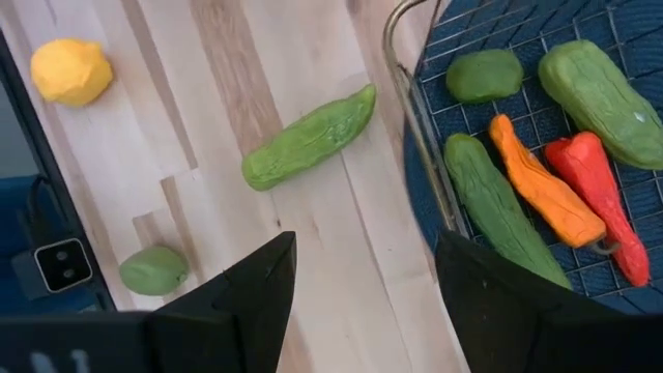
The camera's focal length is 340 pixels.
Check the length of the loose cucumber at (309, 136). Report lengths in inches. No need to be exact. 5 inches
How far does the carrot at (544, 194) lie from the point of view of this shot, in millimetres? 260 millimetres
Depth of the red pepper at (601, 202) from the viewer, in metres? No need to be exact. 0.26 metres
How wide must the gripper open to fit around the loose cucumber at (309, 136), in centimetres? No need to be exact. 4 centimetres
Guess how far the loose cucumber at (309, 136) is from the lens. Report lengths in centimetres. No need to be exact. 27 centimetres
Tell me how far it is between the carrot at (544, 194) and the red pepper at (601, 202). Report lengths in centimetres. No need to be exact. 4 centimetres
